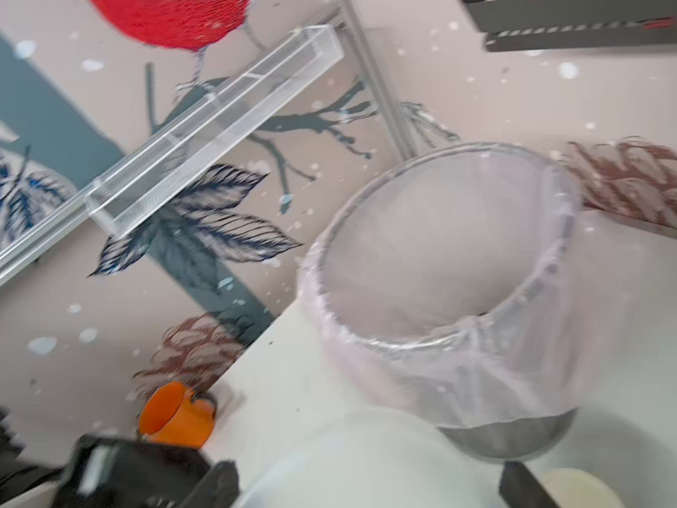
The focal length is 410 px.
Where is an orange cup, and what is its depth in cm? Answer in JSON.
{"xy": [177, 418], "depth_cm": 64.7}
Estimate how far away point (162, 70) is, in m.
0.66
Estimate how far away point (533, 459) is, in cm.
46.2
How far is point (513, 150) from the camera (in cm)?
39.5
